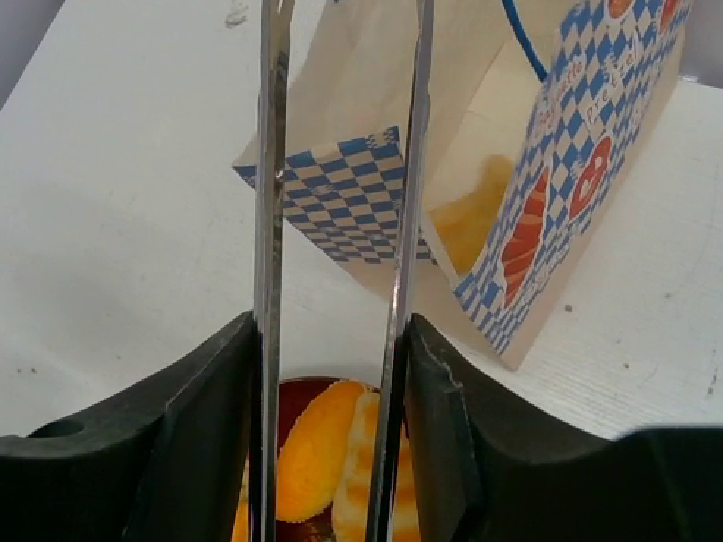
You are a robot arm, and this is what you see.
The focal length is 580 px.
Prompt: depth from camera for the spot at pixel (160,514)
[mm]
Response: 73 millimetres.

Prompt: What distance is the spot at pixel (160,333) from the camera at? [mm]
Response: 563 millimetres.

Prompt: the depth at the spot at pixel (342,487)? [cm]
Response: 41.3 centimetres.

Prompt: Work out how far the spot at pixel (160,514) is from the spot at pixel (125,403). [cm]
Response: 2.1 centimetres.

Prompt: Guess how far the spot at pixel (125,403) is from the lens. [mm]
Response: 87 millimetres.

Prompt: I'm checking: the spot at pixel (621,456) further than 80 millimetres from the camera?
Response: No.

